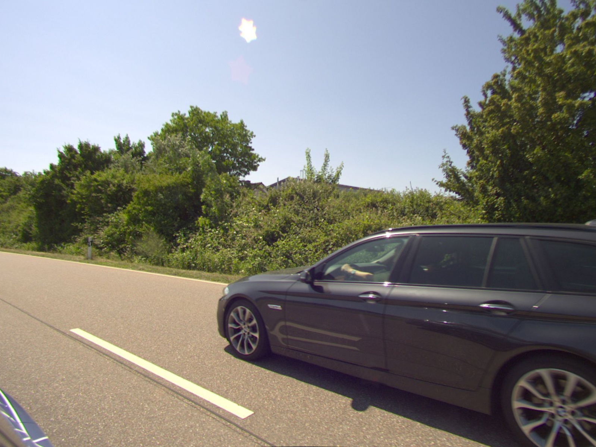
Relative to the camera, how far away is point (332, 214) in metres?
14.6

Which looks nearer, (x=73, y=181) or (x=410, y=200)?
(x=410, y=200)

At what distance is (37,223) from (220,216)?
23402 mm

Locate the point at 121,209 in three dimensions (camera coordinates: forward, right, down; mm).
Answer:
(23876, -11209, -874)

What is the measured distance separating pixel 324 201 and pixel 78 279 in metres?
9.02

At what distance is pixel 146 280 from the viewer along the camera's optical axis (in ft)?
36.2

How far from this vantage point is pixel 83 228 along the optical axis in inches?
1003

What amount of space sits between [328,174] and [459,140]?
36.8 ft

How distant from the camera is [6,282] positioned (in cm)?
1111

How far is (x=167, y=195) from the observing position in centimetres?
1877

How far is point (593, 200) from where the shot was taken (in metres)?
7.67

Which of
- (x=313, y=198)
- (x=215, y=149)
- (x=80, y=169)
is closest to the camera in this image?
(x=313, y=198)

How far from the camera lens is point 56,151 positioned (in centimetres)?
2885

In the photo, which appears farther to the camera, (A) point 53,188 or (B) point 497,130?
(A) point 53,188

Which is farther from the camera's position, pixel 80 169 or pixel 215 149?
pixel 215 149

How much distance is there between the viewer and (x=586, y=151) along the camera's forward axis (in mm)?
8226

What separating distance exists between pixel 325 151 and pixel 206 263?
449 inches

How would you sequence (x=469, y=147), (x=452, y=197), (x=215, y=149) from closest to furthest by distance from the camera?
(x=469, y=147)
(x=452, y=197)
(x=215, y=149)

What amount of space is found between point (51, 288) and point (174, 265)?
663 cm

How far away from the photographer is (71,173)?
28770 mm

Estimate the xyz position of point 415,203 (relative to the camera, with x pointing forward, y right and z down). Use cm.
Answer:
(1404, 447, -73)

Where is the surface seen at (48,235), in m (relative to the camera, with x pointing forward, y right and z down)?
(29.63, -19.61, 0.89)

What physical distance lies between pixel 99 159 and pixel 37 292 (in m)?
23.3
